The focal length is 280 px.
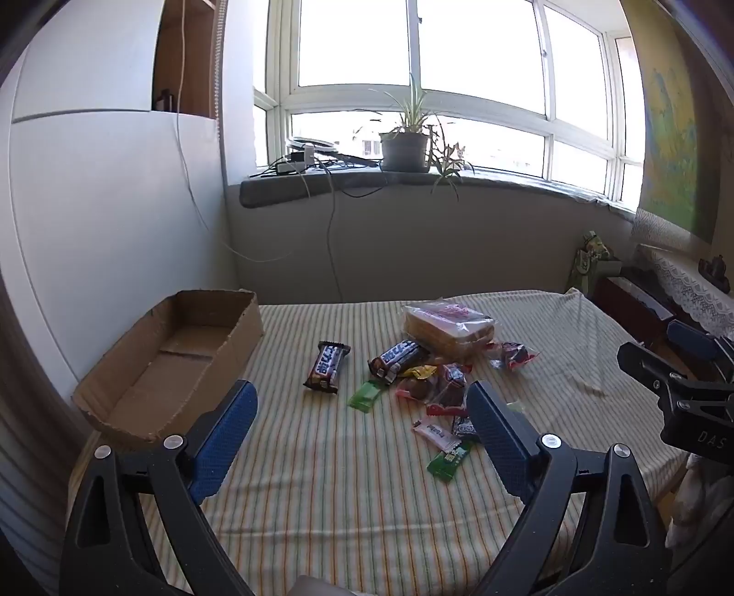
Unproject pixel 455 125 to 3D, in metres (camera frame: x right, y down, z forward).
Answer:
(0.517, -0.992, 1.267)

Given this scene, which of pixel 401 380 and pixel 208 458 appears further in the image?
pixel 401 380

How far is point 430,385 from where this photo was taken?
0.983ft

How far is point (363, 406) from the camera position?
0.285 meters

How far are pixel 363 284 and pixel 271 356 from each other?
1.650 feet

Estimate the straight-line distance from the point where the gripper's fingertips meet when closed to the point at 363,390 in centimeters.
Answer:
18.1

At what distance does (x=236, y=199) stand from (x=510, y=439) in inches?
32.11

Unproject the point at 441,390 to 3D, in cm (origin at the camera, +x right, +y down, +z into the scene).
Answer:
(8.3, 8.9, 27.7)

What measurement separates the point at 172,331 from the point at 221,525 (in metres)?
0.325

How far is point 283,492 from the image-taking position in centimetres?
19.4

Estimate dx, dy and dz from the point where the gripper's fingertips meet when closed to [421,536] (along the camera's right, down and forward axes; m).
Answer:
(0.046, 0.143, 0.029)

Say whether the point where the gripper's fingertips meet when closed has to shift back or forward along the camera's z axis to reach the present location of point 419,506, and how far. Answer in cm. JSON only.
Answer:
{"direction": "forward", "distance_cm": 5.3}

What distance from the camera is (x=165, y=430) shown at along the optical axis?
172mm

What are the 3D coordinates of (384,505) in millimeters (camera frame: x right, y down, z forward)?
(18, 163, 187)

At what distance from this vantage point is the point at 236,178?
74.2 centimetres

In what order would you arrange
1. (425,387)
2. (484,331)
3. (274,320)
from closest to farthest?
(425,387)
(484,331)
(274,320)

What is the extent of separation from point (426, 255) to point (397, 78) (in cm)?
109.7

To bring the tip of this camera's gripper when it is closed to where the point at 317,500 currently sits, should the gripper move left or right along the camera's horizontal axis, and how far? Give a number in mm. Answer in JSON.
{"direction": "left", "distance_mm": 36}

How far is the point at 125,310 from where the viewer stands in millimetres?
327

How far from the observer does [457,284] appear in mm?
848

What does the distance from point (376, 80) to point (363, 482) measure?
1619mm

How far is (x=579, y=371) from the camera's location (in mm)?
294

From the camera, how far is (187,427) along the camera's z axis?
19.9 cm

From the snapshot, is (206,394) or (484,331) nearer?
(206,394)

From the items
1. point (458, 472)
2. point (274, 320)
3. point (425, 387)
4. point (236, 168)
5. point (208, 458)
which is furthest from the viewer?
point (236, 168)

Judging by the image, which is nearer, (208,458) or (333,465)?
(208,458)

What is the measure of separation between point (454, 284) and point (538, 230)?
354mm
